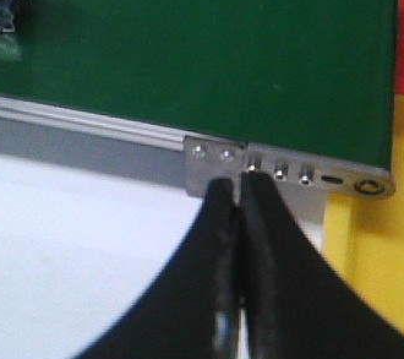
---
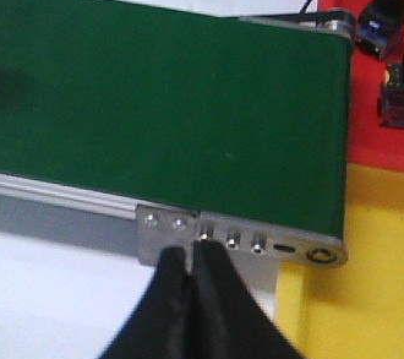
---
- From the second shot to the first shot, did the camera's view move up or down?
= down
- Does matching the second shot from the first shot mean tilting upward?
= yes
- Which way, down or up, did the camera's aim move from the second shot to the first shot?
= down
